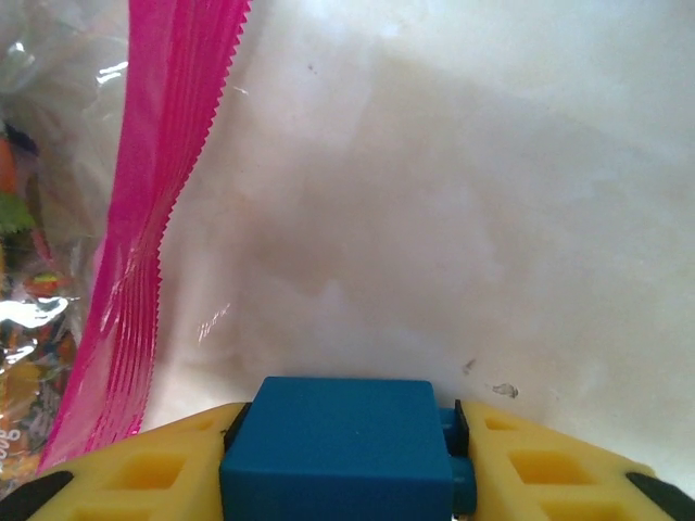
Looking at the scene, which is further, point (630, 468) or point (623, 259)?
point (623, 259)

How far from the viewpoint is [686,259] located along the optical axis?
3.25 inches

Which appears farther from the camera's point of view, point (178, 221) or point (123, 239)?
point (178, 221)

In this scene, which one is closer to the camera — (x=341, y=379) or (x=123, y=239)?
(x=123, y=239)

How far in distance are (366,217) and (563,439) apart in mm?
55

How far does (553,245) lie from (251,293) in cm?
6.7

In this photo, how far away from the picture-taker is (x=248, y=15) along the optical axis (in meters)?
0.09

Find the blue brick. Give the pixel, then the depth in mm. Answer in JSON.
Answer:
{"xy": [339, 457], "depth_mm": 71}

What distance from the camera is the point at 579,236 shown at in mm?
85

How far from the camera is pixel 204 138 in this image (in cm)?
8.7

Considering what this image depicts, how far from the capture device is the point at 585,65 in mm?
78

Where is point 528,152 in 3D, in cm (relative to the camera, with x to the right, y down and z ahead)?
(3.5, -2.2, 8.3)

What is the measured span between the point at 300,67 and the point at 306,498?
0.08 meters

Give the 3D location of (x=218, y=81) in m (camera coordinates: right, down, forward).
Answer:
(-0.024, -0.035, 0.080)

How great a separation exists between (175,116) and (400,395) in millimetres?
69

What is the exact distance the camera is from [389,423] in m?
0.08

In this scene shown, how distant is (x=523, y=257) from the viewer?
88mm

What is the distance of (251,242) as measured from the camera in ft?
0.32
